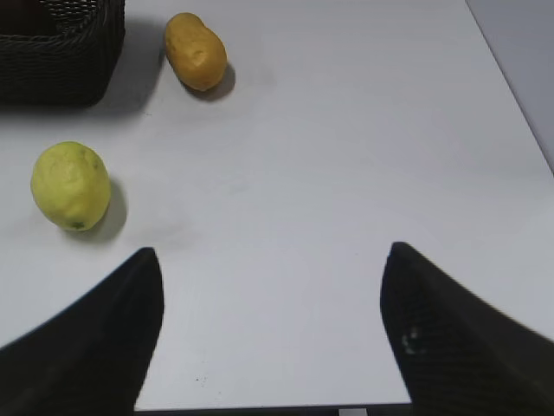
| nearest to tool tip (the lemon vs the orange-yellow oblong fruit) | lemon |
